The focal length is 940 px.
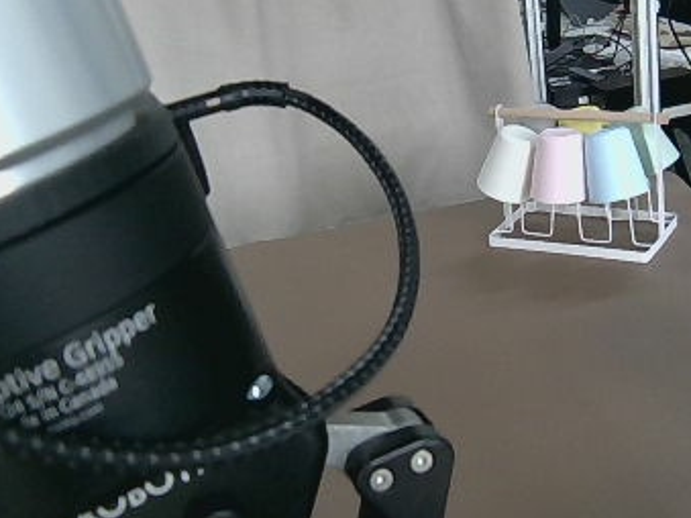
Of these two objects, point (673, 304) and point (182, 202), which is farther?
point (673, 304)

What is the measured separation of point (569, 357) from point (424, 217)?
485mm

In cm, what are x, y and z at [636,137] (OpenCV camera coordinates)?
(37.1, -15.5, 116.8)

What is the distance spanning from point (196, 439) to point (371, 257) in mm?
1124

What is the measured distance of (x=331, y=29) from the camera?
195.2 cm

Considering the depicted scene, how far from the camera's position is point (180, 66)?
6.413ft

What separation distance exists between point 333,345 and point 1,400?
0.93m

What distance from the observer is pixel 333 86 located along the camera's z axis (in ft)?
6.52

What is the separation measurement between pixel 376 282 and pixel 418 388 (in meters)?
0.28

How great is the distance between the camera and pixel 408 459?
0.22 metres

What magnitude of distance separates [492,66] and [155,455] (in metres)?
1.86

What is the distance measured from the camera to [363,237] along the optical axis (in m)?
1.40

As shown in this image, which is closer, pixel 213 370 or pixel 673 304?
pixel 213 370

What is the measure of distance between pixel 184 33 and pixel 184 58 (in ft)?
0.16

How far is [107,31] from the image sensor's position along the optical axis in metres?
0.18

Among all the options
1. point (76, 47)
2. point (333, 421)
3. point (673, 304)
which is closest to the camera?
point (76, 47)

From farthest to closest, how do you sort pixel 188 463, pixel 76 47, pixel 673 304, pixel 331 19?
pixel 331 19
pixel 673 304
pixel 188 463
pixel 76 47

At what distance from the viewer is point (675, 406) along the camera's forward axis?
2.859 ft

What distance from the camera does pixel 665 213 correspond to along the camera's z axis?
1267mm

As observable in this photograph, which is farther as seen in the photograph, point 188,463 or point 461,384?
point 461,384

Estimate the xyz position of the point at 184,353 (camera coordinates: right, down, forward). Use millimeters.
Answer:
(-31, 19, 192)

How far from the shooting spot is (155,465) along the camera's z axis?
0.625ft

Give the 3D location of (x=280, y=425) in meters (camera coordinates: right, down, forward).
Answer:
(-0.014, 0.036, 0.206)
